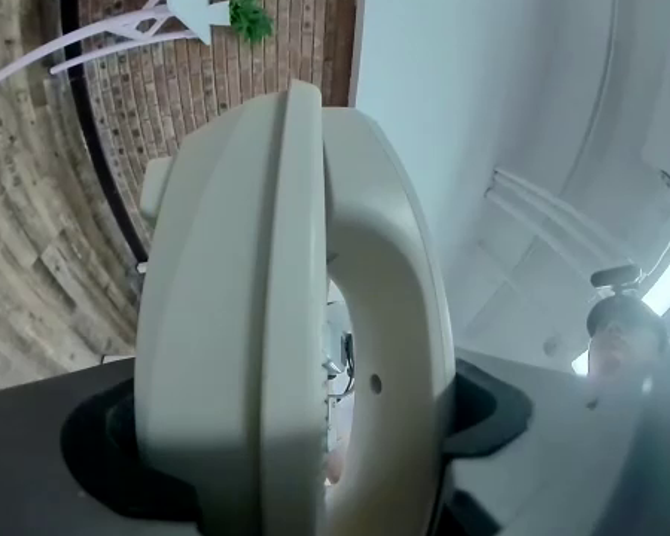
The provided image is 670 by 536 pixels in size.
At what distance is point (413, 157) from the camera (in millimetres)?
1259

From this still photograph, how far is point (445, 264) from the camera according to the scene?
91.96 inches

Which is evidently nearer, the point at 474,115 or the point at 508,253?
the point at 474,115

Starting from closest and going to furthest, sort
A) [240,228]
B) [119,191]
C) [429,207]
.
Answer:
[240,228] → [119,191] → [429,207]

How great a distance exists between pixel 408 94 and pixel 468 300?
2.305 m

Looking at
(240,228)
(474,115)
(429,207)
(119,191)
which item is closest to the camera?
(240,228)

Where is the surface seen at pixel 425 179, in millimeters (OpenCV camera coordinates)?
(621, -584, 1417)

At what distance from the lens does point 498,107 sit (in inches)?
46.10

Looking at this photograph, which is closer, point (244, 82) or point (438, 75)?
point (244, 82)

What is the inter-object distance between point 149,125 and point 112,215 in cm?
60.6

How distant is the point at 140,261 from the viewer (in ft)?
4.091

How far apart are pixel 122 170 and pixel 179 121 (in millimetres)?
436

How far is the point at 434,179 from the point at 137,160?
183.1cm

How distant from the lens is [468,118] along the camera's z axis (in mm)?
1173

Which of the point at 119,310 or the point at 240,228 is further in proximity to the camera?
the point at 119,310

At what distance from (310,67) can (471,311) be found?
110.19 inches

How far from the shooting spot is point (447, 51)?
83.3 centimetres

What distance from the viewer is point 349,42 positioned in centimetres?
79.7

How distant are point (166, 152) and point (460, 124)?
1.753 meters

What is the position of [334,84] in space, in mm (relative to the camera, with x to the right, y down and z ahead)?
(19, -933, 932)

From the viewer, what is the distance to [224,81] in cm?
75.2

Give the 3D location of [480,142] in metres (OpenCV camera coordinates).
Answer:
(1.061, -0.857, 1.334)

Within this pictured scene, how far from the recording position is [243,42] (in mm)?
656
